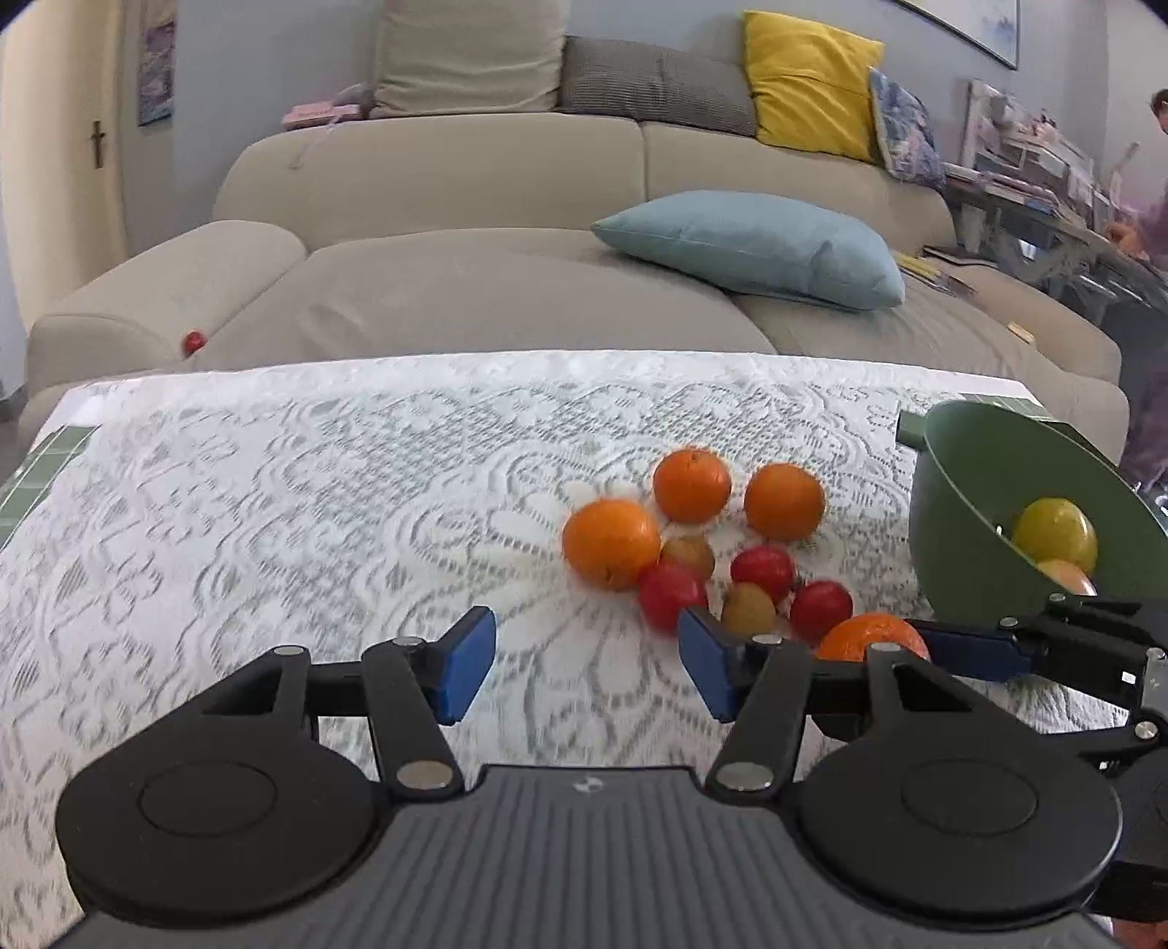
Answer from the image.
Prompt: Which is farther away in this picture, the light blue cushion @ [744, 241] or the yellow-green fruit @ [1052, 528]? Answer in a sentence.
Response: That would be the light blue cushion.

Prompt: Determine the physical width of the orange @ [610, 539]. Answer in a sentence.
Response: That'd be about 1.7 inches.

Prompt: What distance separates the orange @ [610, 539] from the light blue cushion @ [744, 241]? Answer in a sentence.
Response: My estimate is 23.5 inches.

